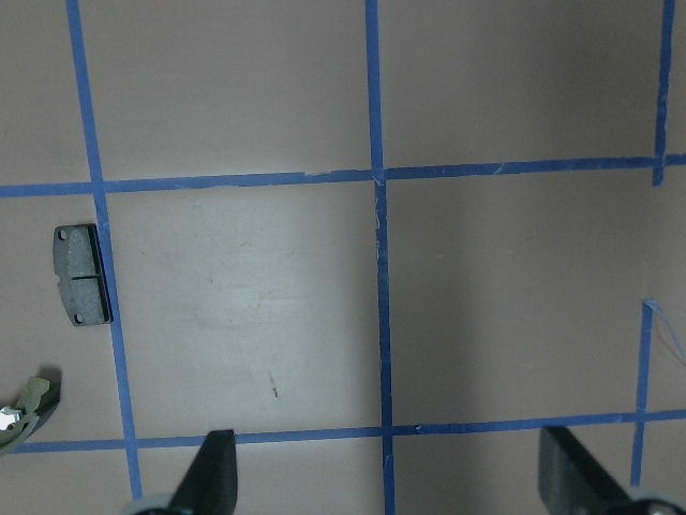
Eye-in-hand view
1. does the spot at (198, 54) exceed 530 millimetres in distance from the camera
Reply YES or NO.
NO
2. Find the distance between the spot at (423, 427) and the camera. No need to be exact.
around 469 millimetres
3. distance from camera to the spot at (193, 315)? No need to be exact.
around 447 millimetres
4. What distance separates the spot at (4, 200) from the camera? No need to be exact.
around 425 millimetres
5. is the spot at (306, 92) closer than 600 millimetres to the camera
Reply YES or NO.
YES
